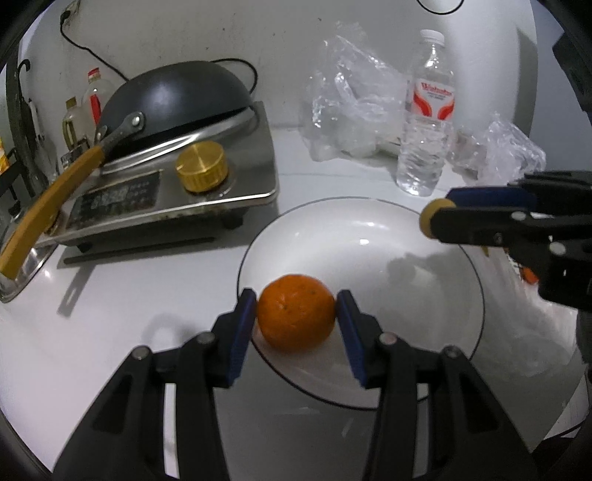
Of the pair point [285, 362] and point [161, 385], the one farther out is point [285, 362].
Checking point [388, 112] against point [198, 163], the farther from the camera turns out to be point [388, 112].
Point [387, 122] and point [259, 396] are 0.331 metres apart.
